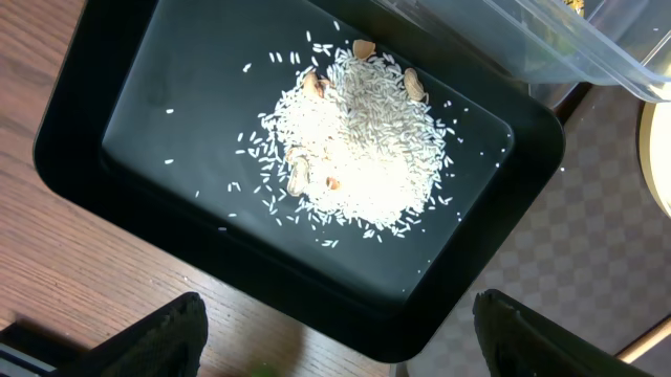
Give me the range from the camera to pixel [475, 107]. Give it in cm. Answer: About 22.3 cm.
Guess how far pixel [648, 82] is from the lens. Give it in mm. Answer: About 121 mm.
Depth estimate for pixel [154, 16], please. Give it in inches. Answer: About 8.5 in.
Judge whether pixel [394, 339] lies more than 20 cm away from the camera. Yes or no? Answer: Yes.
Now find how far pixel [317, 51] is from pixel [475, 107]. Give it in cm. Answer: About 10.9 cm.
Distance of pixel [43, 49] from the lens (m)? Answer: About 0.224 m.
